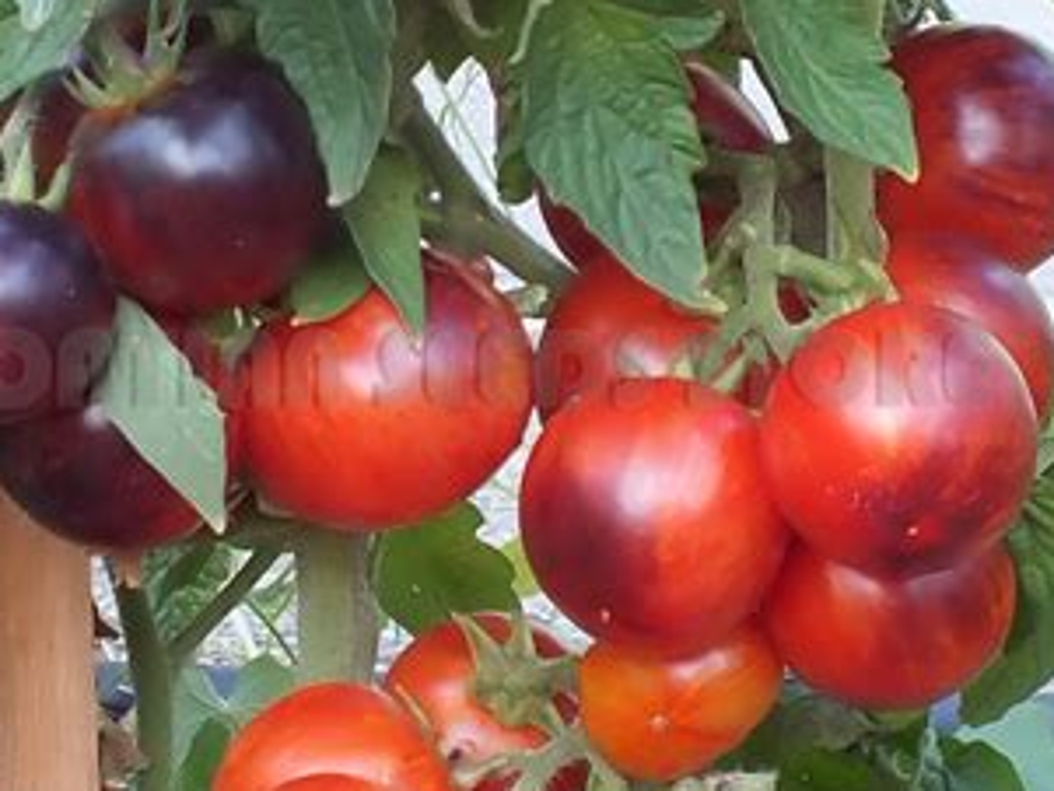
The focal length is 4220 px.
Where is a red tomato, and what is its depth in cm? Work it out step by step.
Pixel: (386, 404)
Endpoints: (250, 470), (527, 337)
Size in pixels = √((527 − 250)² + (470 − 337)²) = 307 px
True size ≈ 6.3 cm
Distance = focal length × true size / size in pixels = 4220 × 6.3 / 307 = 86.6 cm
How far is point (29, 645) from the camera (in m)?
0.979
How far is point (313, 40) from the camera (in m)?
0.821
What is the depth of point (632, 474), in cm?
82.5
